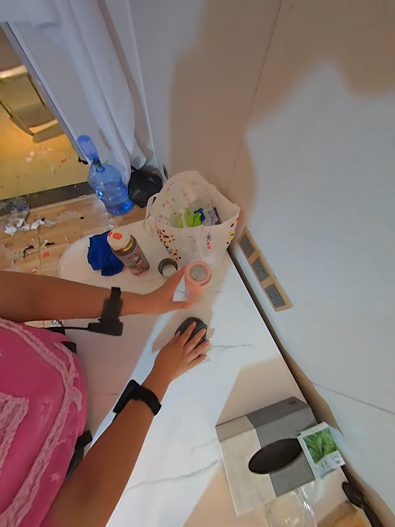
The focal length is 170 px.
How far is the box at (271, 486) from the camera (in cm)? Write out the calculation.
Endpoints: (223, 459), (316, 422)
True size ≈ 24.6 cm
Apparent size = sqrt((316 - 223)^2 + (459 - 422)^2) = 100 px
Depth = focal length * true size / apparent size = 170 * 24.6 / 100 = 41.8 cm
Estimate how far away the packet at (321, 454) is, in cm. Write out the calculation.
Endpoints: (310, 427), (330, 472)
True size ≈ 11.4 cm
Apparent size = sqrt((330 - 310)^2 + (472 - 427)^2) = 49 px
Depth = focal length * true size / apparent size = 170 * 11.4 / 49 = 39.6 cm
